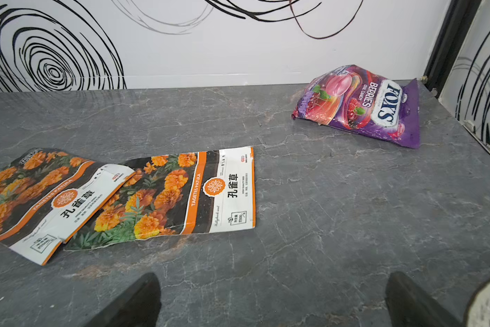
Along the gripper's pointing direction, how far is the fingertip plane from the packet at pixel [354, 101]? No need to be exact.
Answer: 26 centimeters.
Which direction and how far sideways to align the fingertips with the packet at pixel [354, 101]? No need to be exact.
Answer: Right: 11 centimeters.
